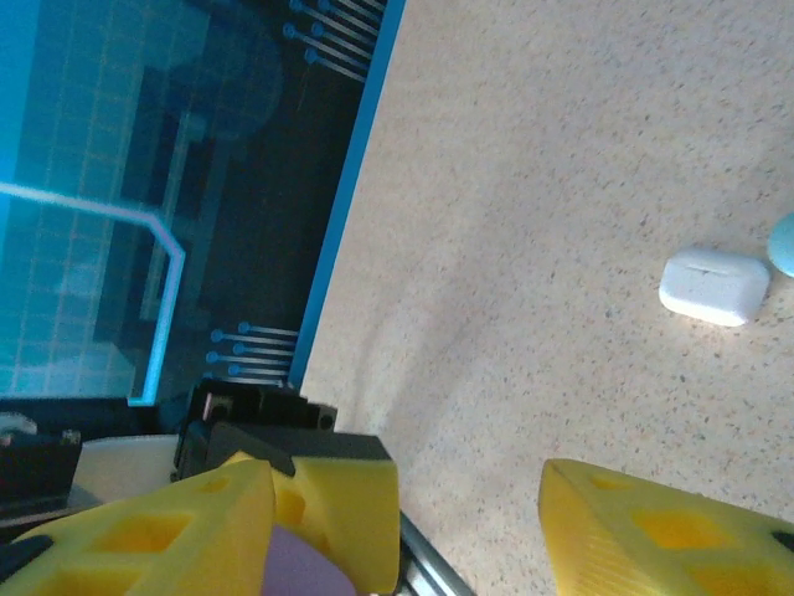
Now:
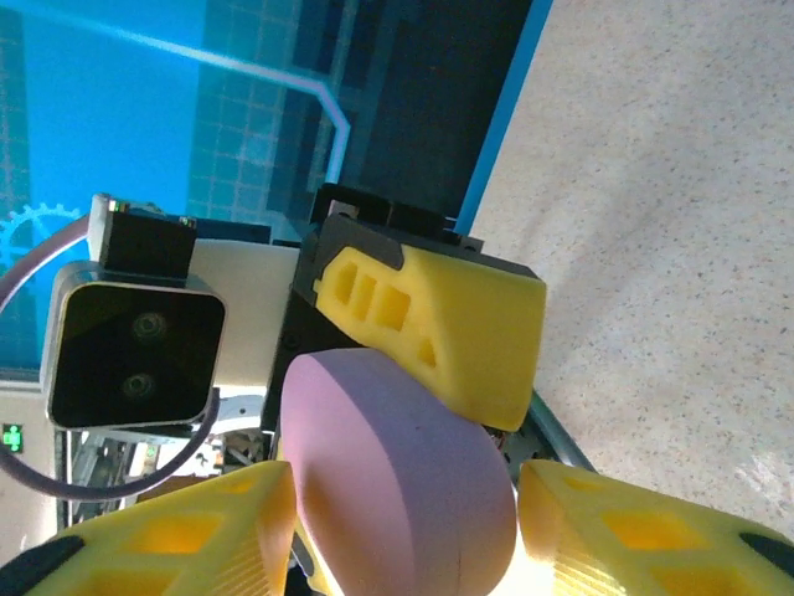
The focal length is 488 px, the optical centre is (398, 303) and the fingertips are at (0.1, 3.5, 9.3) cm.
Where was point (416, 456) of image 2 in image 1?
out of view
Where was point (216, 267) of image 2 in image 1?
[93, 468]
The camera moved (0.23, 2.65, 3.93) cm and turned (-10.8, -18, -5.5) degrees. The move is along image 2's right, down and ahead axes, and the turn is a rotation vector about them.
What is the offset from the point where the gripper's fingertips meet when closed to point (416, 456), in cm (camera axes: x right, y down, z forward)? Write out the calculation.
Same point in image 1: out of view, so can't triangulate
Depth: about 7.8 cm
Right of the camera = (x - centre x) * depth / focal length = (416 - 398) * 7.8 / 488 = 0.3 cm
Down from the camera = (y - centre y) * depth / focal length = (456 - 303) * 7.8 / 488 = 2.4 cm
Offset = (right, down, depth) - fingertips = (0.3, 2.4, 7.8) - (0.1, 3.5, 9.3) = (0.2, -1.1, -1.5) cm
Between the fingers? maybe
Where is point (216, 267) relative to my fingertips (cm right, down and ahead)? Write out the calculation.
Same point in image 1: (93, 468)
Lens distortion: small
Without the rotation = (93, 468) rotated by (10.8, 18, 5.5) degrees = (276, 338)
Parallax in y = 338 - 267 = 71 px
Pixels from centre = 338 - 303 = 35 px
Depth = (focal length * move down - pixels from centre * move ahead) / parallax = (488 * 2.65 - 35 * 3.93) / 71 = (1293.2 - 137.55) / 71 = 1155.65 / 71 = 16.3 cm
Right of the camera = (x - centre x) * depth / focal length = (216 - 398) * 16.3 / 488 = -6.1 cm
Down from the camera = (y - centre y) * depth / focal length = (267 - 303) * 16.3 / 488 = -1.2 cm
Offset = (right, down, depth) - fingertips = (-6.1, -1.2, 16.3) - (0.1, 3.5, 9.3) = (-6.2, -4.7, 7.0) cm
Between the fingers? no
